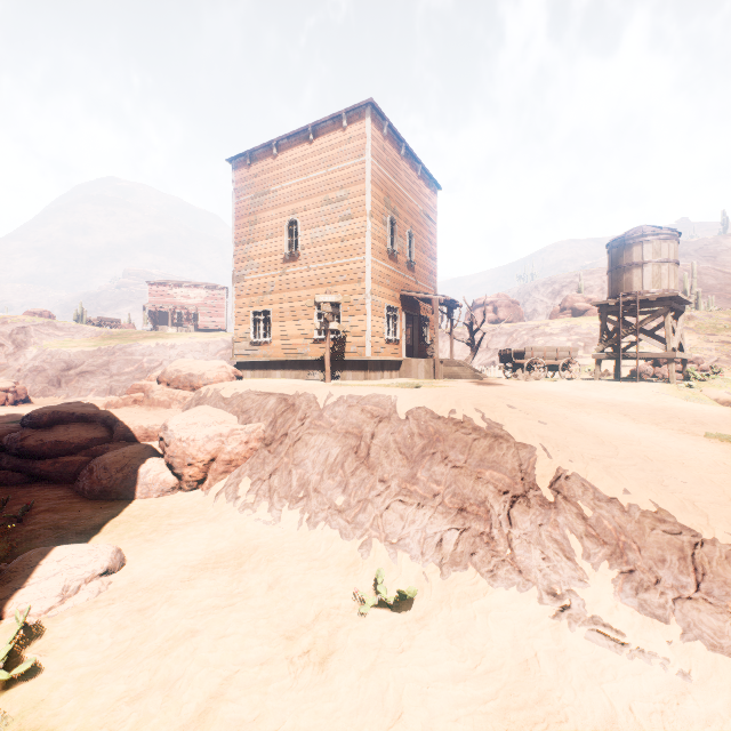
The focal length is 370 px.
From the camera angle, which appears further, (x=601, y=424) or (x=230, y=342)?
(x=230, y=342)

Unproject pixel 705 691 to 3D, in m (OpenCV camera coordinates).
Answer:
(3.09, 2.96, 3.32)

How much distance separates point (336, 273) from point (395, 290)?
297 cm

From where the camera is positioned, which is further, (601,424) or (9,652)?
(601,424)

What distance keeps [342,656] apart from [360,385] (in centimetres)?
797

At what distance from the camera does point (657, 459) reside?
21.4 ft

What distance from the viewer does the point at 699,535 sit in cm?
442

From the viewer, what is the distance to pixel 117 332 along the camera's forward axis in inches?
1690

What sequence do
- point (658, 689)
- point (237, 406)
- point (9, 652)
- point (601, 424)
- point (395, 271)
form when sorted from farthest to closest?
point (395, 271), point (237, 406), point (601, 424), point (9, 652), point (658, 689)

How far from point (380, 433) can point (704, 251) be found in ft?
284

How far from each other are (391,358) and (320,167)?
8.85 m

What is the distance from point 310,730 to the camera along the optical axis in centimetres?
302

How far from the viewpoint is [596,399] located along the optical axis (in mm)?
12570

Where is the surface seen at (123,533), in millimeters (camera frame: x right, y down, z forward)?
(-4312, 3007, 6523)

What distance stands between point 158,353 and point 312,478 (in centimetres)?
3414

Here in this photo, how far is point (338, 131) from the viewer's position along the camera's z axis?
1541 cm

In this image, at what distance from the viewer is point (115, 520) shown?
23.4ft

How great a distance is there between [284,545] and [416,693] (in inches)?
130

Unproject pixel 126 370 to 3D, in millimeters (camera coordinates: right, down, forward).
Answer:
(-22178, 476, 33875)

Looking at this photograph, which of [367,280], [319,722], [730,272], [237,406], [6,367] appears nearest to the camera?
[319,722]

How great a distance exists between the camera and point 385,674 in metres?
3.56

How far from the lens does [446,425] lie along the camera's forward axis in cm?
715
